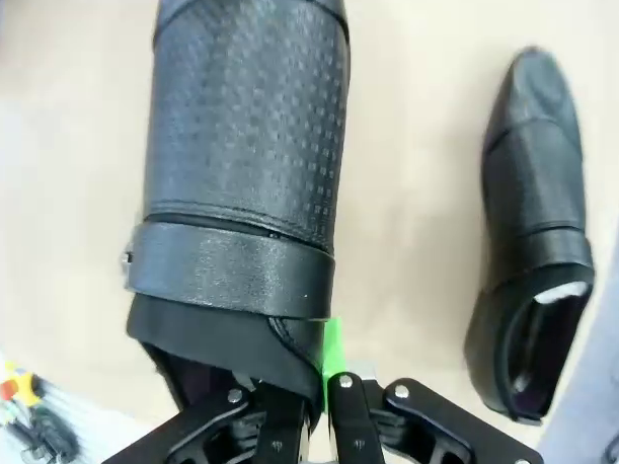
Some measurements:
### what is the distance from camera to the spot at [77, 432] minus the distance to the spot at [216, 208]
Tell me briefly.
The difference in camera distance, the spot at [77, 432] minus the spot at [216, 208], is 49.3 centimetres.

### camera to the spot at [409, 351] distance pls
Tell me briefly.
From the lens, the spot at [409, 351] is about 30.3 centimetres away.

### Compared to the spot at [420, 163], how much farther from the lens is the spot at [28, 228]? Tell me briefly.
The range offset of the spot at [28, 228] beyond the spot at [420, 163] is 7.3 centimetres.

### What's the depth to the spot at [566, 67]? Tell me briefly.
The range from the camera to the spot at [566, 67] is 23.3 centimetres.

